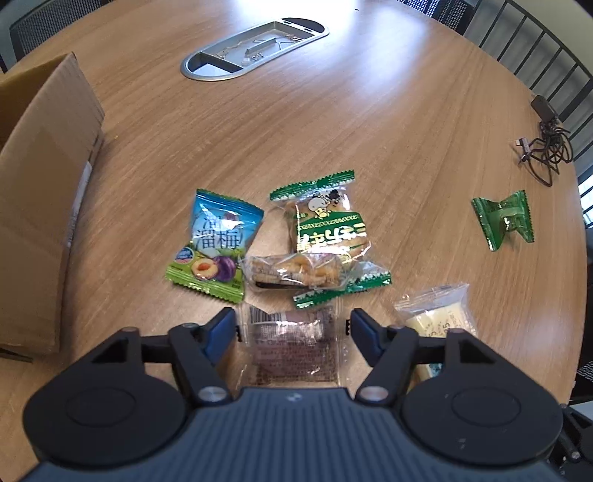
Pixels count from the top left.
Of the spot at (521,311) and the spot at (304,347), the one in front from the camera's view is the spot at (304,347).
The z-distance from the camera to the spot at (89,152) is 15.9 cm.
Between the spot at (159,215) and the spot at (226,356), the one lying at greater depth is the spot at (159,215).
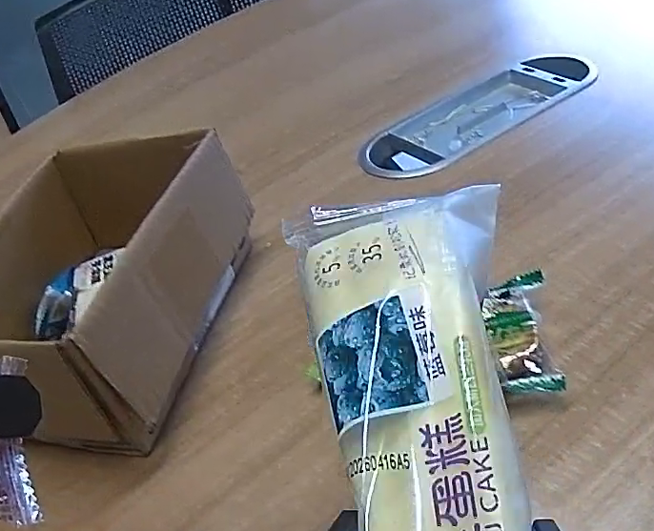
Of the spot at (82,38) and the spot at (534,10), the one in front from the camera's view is the spot at (534,10).
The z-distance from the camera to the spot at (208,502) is 35.8 cm.
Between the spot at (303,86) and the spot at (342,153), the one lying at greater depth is the spot at (303,86).
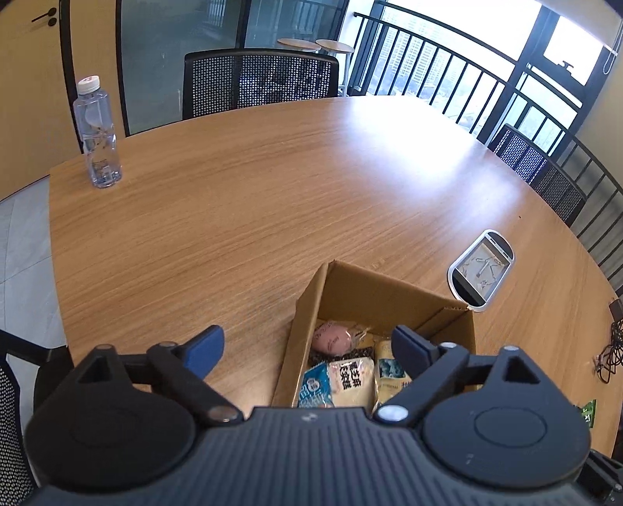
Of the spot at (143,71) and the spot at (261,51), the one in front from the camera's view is the spot at (261,51).
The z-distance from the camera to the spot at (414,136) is 67.3 cm.
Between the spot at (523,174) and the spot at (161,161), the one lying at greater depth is the spot at (523,174).
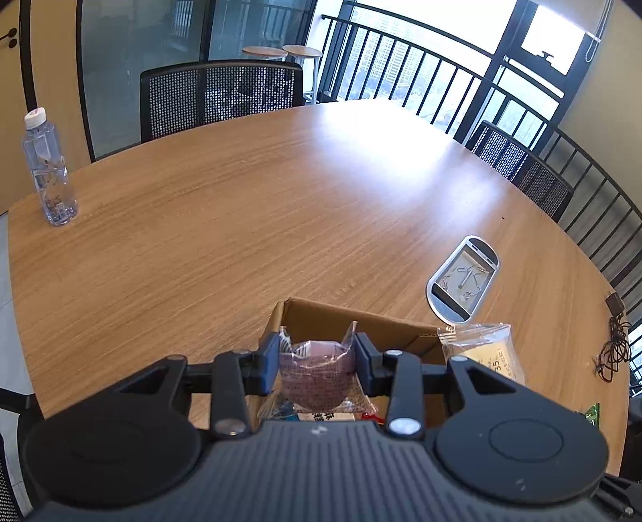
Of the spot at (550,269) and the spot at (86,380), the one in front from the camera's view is the spot at (86,380).
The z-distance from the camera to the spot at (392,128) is 75.9 cm.
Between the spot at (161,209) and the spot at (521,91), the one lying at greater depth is the spot at (521,91).
